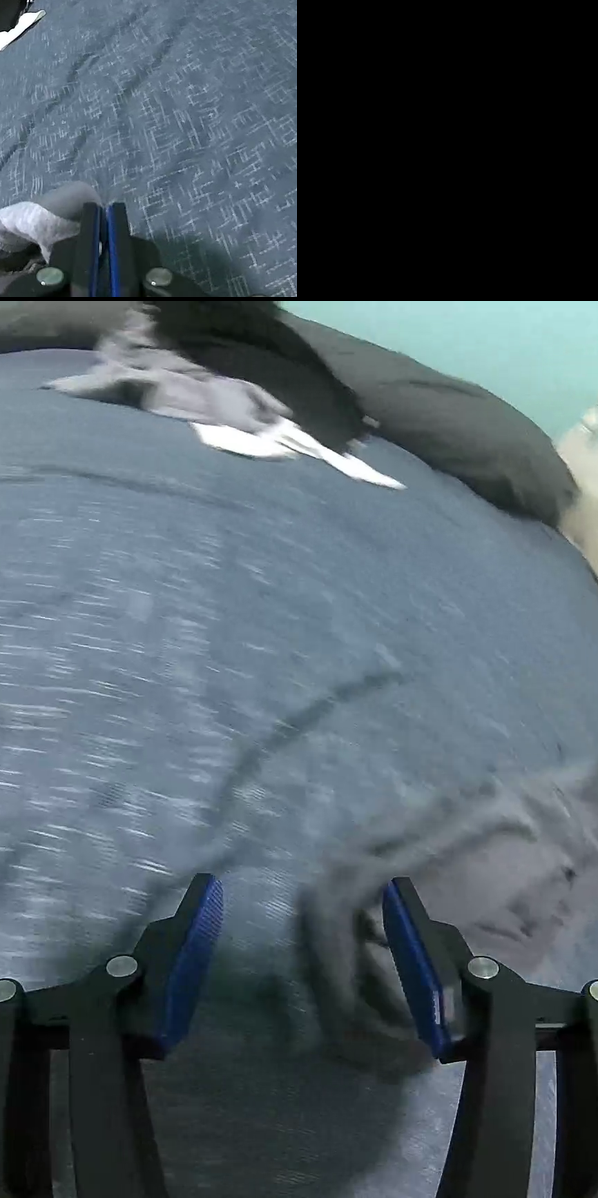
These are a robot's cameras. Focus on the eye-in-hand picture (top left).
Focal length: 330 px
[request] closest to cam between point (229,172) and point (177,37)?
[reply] point (229,172)
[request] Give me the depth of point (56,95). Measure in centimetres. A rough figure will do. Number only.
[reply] 34
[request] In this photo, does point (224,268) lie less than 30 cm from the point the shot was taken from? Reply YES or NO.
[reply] YES
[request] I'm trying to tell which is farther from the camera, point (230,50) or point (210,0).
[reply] point (210,0)
